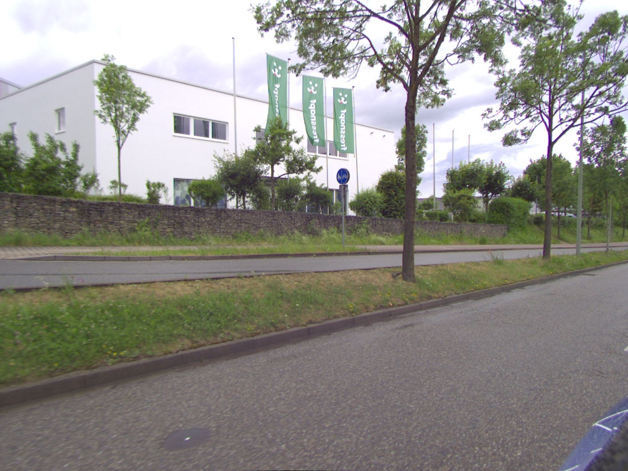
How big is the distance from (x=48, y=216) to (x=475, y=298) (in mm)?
12620

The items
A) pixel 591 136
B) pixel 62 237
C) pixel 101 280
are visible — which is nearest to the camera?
pixel 101 280

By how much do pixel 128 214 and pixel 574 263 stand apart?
56.4ft

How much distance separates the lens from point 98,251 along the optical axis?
30.3 feet

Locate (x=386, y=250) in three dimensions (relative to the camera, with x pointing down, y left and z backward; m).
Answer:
(0.58, -2.92, -15.93)

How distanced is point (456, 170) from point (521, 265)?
850 inches

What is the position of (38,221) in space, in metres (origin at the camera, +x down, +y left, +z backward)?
(-0.44, 8.69, -11.85)

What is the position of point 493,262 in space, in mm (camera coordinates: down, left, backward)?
(853, -5804, -12951)

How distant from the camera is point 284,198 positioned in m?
20.0

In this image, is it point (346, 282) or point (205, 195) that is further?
point (205, 195)

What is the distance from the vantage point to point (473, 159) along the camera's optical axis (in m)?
33.9

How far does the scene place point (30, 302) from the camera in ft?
14.6

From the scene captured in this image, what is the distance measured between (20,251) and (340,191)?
1088 inches

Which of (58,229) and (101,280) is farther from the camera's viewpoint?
(58,229)

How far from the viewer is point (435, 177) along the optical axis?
3359 centimetres

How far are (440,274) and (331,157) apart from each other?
24.3 meters

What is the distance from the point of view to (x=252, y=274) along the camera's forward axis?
6.98 m

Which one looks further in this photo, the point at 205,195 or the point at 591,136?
the point at 591,136

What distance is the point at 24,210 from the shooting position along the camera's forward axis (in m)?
11.6

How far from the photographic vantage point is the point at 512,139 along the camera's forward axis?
1660 centimetres

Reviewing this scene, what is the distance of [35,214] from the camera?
11763 mm

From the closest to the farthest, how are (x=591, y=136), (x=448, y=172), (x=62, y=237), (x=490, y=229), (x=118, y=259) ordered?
(x=118, y=259) < (x=62, y=237) < (x=591, y=136) < (x=490, y=229) < (x=448, y=172)

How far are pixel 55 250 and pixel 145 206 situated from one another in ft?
16.1
